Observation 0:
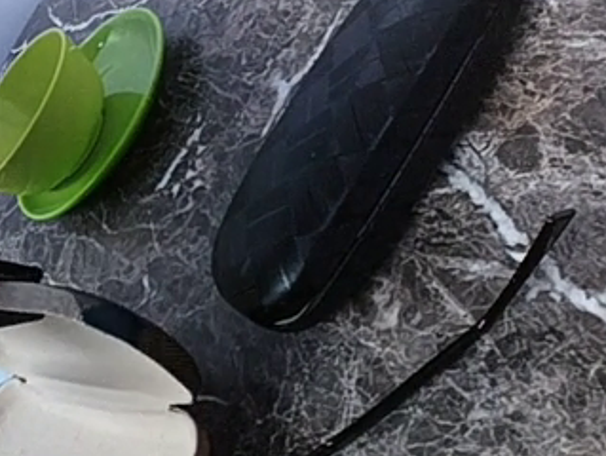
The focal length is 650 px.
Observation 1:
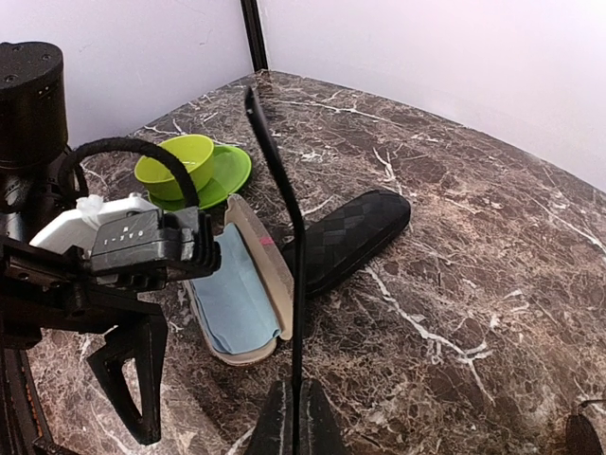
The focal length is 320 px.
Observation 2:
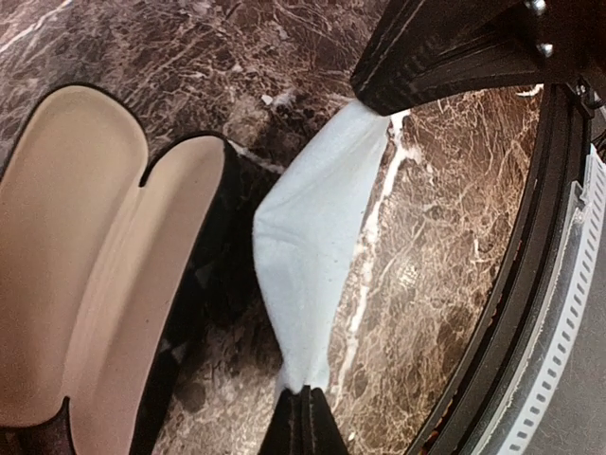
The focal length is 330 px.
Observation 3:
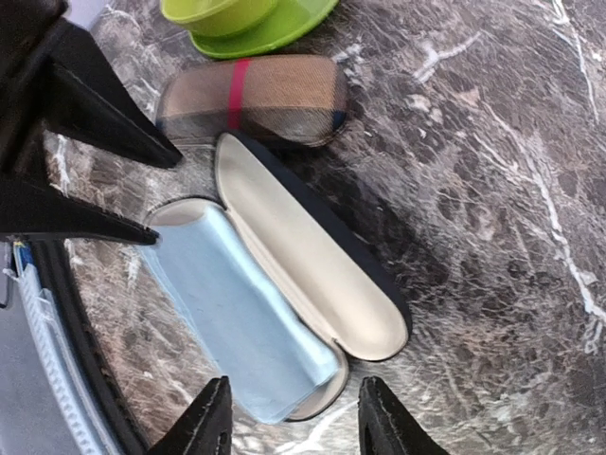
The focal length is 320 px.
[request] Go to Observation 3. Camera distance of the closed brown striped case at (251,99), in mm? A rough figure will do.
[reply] 193
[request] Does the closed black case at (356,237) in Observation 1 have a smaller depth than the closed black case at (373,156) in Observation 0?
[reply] Nope.
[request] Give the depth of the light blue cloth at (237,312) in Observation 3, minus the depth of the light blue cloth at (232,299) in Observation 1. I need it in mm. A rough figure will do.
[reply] -108
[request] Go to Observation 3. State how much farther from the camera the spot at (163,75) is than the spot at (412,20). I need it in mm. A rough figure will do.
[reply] 79
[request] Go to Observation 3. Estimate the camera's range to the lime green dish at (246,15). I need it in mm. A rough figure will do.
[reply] 217
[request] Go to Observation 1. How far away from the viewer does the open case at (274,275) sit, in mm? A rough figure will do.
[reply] 243
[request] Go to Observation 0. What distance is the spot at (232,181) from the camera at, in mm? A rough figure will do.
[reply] 290
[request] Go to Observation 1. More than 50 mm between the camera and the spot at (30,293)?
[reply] Yep.
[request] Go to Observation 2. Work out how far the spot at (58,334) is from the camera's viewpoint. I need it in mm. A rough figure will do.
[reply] 112
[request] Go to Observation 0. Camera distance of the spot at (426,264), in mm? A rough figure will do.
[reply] 208
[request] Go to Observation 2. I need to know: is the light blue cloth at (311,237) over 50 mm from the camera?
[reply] Yep.
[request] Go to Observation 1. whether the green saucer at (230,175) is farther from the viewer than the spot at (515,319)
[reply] Yep.
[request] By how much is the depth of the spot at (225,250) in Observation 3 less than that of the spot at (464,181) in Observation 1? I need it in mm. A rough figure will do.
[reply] 178
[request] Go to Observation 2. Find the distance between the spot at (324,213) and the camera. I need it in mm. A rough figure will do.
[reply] 123
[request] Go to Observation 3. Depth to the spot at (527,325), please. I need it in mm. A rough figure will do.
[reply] 149
